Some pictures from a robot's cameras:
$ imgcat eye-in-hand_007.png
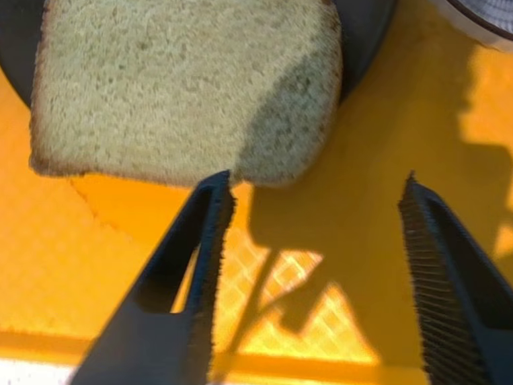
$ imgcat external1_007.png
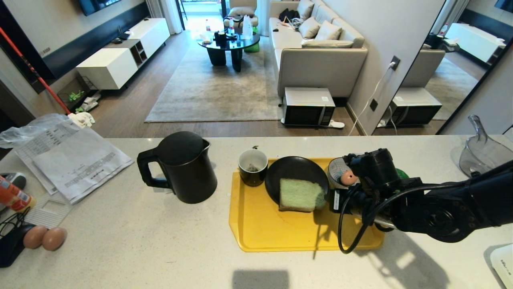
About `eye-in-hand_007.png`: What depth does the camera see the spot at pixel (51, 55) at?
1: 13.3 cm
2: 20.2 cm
2
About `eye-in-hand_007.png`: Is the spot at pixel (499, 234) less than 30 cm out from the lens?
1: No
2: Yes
2
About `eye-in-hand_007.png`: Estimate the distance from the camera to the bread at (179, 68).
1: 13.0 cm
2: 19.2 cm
2
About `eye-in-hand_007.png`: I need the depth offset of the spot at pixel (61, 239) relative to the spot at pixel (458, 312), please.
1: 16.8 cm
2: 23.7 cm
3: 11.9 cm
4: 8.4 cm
1
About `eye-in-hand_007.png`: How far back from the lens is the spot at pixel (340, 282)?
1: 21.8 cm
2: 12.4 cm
1
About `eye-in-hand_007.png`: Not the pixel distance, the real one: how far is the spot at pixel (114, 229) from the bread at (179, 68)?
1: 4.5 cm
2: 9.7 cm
2
